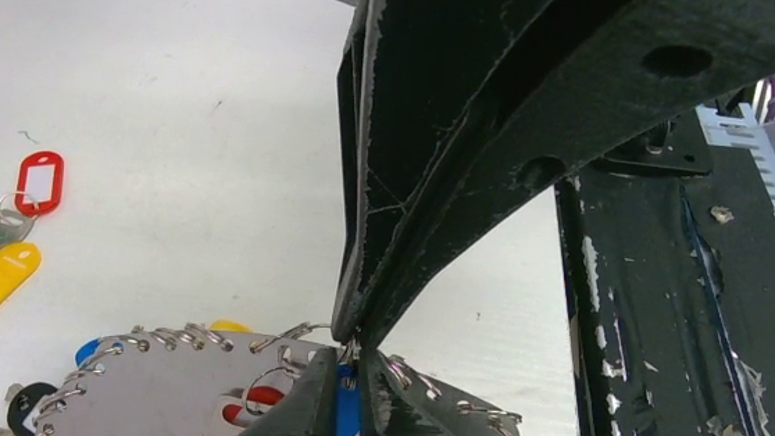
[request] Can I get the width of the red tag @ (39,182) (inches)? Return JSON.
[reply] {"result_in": 0.9}
